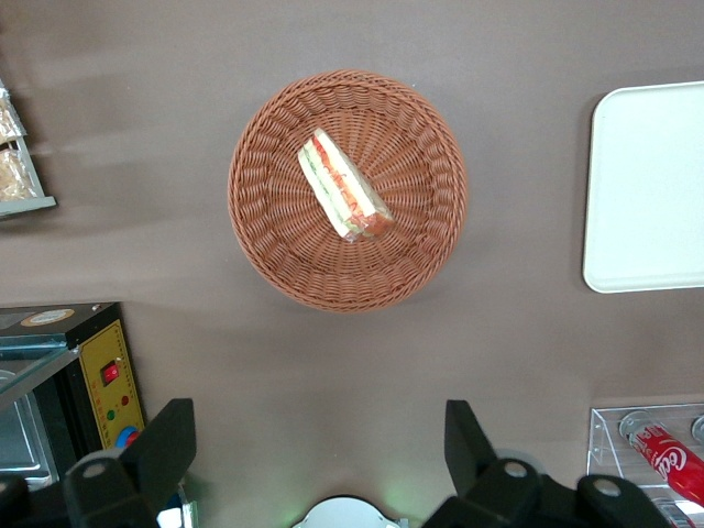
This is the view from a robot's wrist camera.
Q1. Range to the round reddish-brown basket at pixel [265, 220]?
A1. Approximately 56.9cm.

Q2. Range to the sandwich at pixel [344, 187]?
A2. Approximately 46.8cm.

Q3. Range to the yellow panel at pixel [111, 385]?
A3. Approximately 59.7cm.

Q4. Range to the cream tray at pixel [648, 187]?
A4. Approximately 55.6cm.

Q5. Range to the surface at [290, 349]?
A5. Approximately 64.0cm.

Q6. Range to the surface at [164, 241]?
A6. Approximately 60.3cm.

